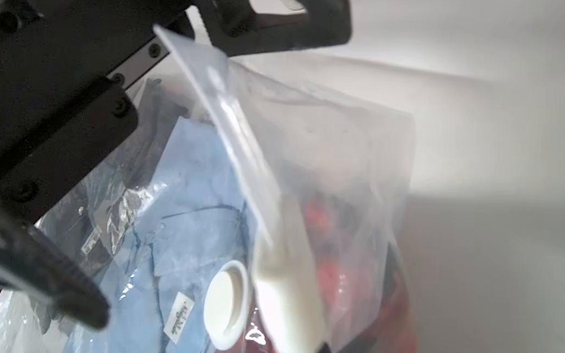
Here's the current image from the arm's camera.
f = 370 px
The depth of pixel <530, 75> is 0.21 m.
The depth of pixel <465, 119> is 0.22 m.
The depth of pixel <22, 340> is 0.49 m.
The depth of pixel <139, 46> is 0.14 m.
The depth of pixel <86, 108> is 0.12 m.
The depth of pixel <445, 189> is 0.22 m.
